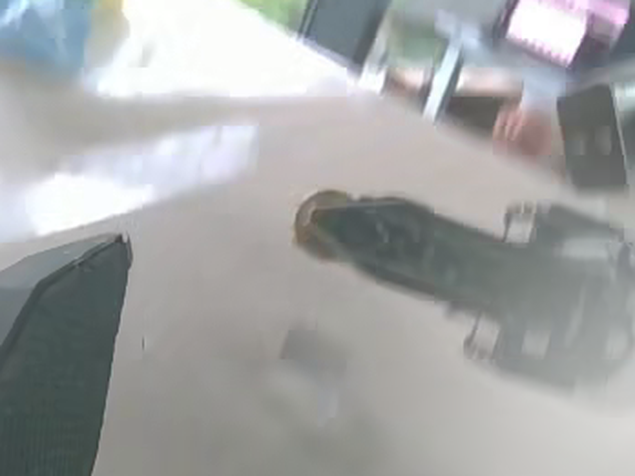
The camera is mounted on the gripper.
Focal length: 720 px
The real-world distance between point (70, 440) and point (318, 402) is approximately 15.2 centimetres.
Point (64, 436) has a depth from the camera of 7.6 centimetres.
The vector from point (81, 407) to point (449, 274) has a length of 14.9 centimetres.
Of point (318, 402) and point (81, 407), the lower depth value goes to point (81, 407).
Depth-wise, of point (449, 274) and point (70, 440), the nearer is point (70, 440).
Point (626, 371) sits 21.4 centimetres from the camera.
